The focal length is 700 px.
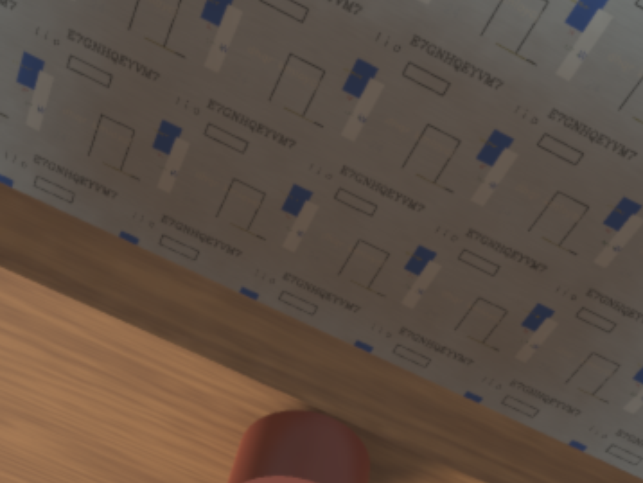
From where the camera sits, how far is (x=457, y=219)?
0.821m

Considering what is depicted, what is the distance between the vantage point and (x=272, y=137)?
80.1 cm

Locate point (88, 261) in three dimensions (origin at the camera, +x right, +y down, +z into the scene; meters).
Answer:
(-0.060, 0.005, 0.184)

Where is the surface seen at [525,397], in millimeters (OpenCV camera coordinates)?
(274, 209, 938)

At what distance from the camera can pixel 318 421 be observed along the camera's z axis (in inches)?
7.09

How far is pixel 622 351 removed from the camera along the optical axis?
0.880 m

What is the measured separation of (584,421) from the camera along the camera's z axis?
944 mm

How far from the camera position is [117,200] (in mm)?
871

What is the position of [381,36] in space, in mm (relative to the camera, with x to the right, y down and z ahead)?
(63, -212, 728)

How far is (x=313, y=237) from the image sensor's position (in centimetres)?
86.0

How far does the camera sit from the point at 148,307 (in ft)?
0.592

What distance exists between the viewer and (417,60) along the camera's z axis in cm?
73.5
